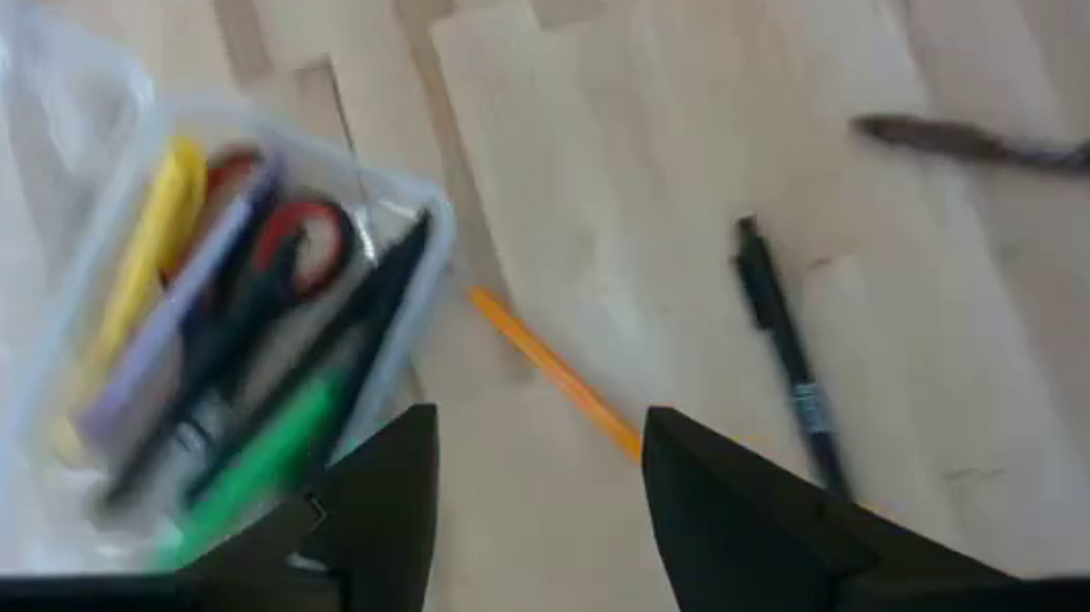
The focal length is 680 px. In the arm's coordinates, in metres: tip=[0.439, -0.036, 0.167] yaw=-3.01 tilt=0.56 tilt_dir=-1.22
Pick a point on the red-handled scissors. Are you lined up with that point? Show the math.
Red-handled scissors: at (302, 240)
Spot straight below the gripper: (563, 445)
Gap right in the image ≈ -0.101 m
Gap up in the image ≈ 0.082 m
Image right, in the arm's axes = (cos(yaw), sin(yaw)) = (cos(-3.01), sin(-3.01)) = (-0.991, -0.131)
Image up, in the arm's axes = (-sin(yaw), cos(yaw)) = (0.131, -0.991)
Move = gap right × image right + gap up × image up = -0.101 × (-0.991, -0.131) + 0.082 × (0.131, -0.991) = (0.111, -0.068) m
Goal = tip + move = (0.439, -0.036) + (0.111, -0.068) = (0.550, -0.104) m
Length of the move = √(0.111² + (-0.068)²) = 0.130 m
Lined up (within 0.02 m)? 0.130 ≥ 0.02, so no
